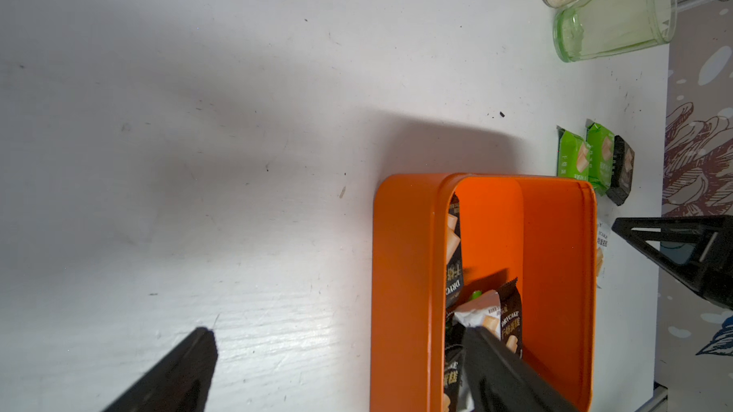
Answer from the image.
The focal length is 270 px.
Prompt: how far do the fingers have to go forward to get to the black packet seen at column 455, row 275
Reply in plain English.
Response: Approx. 3.0 in.

Prompt: I need the approach-axis distance from the fingertips to the green packet seen at column 600, row 134. Reply in plain English.
Response: About 10.4 in along the axis.

Prompt: Relative to the gripper, is the black packet seen at column 455, row 275 on the left? Write 1 for yes and 0 for no.
Response: 0

Prompt: Where's the green packet seen at column 600, row 134 relative to the claw, left or right? Reply in plain English.
Response: Pretty sure it's right.

